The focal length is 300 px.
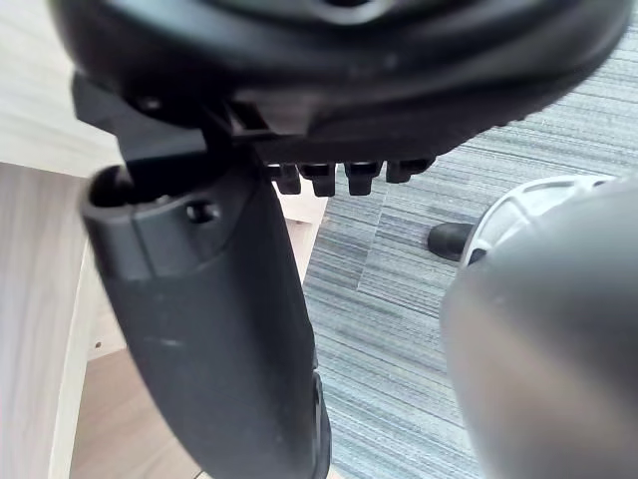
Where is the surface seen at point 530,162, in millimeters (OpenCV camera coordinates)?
(367, -145, 538)

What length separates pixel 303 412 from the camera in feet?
0.273

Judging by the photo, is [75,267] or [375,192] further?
[375,192]

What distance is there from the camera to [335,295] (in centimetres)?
64.4

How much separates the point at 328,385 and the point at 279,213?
2.160 feet

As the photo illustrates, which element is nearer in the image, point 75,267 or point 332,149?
point 332,149

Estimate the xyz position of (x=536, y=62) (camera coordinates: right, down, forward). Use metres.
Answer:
(0.032, -0.028, 0.046)

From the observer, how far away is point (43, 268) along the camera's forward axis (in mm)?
216

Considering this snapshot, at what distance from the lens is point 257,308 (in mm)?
63

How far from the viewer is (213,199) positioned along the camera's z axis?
0.052 meters

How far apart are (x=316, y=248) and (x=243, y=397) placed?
586mm

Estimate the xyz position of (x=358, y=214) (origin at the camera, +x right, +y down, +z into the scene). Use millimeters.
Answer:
(69, -61, 629)

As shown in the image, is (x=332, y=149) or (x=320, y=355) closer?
(x=332, y=149)

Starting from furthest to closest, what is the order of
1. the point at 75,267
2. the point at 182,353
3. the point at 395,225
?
the point at 395,225
the point at 75,267
the point at 182,353

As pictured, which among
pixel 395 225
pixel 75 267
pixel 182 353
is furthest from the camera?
pixel 395 225

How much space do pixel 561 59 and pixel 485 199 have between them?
1.896 ft

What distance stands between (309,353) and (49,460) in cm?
28.0

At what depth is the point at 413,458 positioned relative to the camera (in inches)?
23.76

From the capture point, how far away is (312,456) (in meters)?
0.091

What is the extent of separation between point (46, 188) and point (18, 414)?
0.181 m

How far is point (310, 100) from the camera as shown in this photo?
0.162ft

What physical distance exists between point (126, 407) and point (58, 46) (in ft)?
1.871

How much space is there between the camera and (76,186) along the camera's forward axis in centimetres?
20.3
